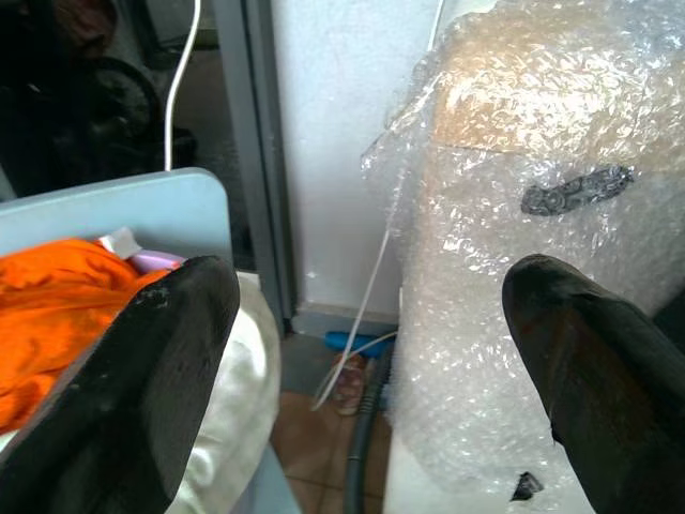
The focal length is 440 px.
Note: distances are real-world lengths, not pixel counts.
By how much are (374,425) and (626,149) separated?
0.832 metres

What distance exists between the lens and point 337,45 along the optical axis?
736mm

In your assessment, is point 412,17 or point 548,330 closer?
point 548,330

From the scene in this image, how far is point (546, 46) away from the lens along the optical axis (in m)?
0.200

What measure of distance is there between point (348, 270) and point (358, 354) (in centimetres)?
19.9

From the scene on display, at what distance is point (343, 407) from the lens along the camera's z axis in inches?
37.68

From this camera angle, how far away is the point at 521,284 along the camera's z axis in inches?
3.72

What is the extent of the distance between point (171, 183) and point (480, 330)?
36.6 centimetres

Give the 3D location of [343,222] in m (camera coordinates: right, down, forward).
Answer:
(-0.006, -0.076, 0.923)

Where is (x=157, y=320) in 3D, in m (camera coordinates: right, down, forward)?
(-0.029, 0.010, 0.067)

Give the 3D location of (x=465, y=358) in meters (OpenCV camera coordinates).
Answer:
(0.079, 0.067, 0.289)

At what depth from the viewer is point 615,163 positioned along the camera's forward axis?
20.5 centimetres

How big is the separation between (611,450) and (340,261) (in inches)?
35.84

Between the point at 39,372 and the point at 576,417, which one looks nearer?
the point at 576,417

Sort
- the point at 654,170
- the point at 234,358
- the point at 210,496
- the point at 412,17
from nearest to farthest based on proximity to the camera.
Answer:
the point at 654,170 → the point at 210,496 → the point at 234,358 → the point at 412,17

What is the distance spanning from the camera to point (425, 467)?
1.208 feet

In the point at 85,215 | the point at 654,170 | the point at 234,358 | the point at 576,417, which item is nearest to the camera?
the point at 576,417

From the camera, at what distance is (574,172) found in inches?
8.34

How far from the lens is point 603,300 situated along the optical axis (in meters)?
0.073

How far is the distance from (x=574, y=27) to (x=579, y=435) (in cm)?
19.3

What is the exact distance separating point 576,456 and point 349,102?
78.4cm

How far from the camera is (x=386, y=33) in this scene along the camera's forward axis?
0.707 meters

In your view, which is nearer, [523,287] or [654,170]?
[523,287]
